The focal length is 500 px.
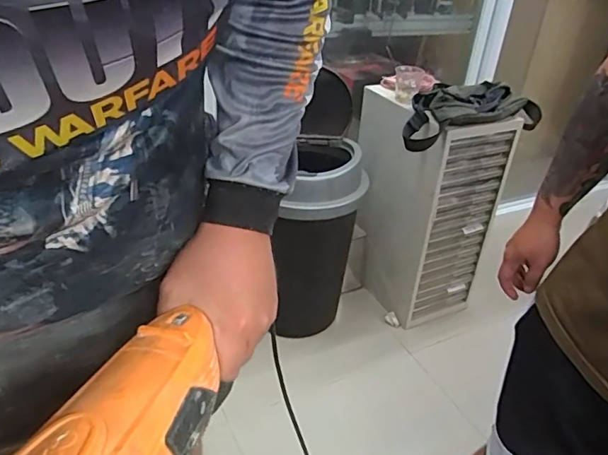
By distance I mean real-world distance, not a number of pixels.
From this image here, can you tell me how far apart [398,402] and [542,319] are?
2.765 ft

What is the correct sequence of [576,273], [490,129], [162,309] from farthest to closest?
1. [490,129]
2. [576,273]
3. [162,309]

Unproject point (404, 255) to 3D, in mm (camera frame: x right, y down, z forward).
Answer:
(320, 89, 1585)

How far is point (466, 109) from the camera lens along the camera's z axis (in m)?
1.318

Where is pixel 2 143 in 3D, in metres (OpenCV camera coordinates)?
(-0.146, -0.041, 0.243)

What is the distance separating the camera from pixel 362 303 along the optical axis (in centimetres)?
182.8

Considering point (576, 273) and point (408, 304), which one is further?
point (408, 304)

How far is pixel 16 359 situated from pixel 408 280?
1283 millimetres

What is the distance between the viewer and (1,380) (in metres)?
0.455

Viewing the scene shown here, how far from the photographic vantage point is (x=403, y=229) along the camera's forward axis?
156.5 cm

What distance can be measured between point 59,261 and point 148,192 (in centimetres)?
7.6

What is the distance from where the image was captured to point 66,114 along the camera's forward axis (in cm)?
25.3

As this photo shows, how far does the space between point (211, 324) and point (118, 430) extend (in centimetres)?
11.9

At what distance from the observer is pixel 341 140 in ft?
4.911

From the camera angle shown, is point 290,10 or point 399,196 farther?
point 399,196

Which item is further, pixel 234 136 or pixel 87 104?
pixel 234 136

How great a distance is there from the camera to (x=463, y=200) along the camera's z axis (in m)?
1.500

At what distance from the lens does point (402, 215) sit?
155.9 centimetres

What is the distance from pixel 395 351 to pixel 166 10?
1.513 m

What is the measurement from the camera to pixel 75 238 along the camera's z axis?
336mm

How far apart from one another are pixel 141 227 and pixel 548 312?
587 mm

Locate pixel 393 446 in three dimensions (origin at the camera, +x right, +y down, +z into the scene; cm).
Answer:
(24.3, 59.1, 134.5)

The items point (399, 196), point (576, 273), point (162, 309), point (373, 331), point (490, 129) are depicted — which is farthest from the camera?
point (373, 331)
